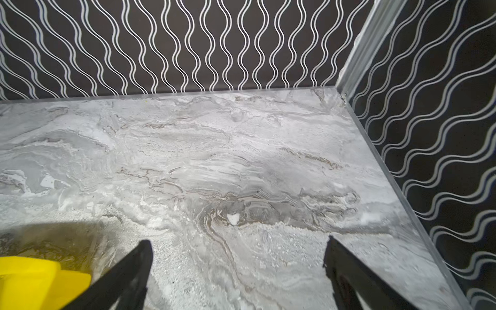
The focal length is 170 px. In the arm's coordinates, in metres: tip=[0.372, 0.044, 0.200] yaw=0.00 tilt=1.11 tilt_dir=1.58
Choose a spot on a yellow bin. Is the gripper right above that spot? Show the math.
Yellow bin: pixel (37, 286)
Spot straight below the gripper: (239, 274)
Offset right in the image ≈ -0.214 m
Offset up in the image ≈ -0.013 m
Image right, in the arm's axes = (cos(yaw), sin(yaw)) = (cos(0.00), sin(0.00)) = (1.000, 0.000)
Image up, in the arm's axes = (-sin(yaw), cos(yaw)) = (0.000, 1.000)
Move = offset right · image right + offset up · image up = -0.214 · (1.000, 0.000) + (-0.013) · (0.000, 1.000) = (-0.214, -0.013) m
Goal = tip + move = (0.372, 0.044) + (-0.214, -0.013) = (0.158, 0.031) m
Distance to move = √((-0.214)² + (-0.013)²) = 0.214 m
Lined up (within 0.02 m)? 0.214 ≥ 0.02, so no
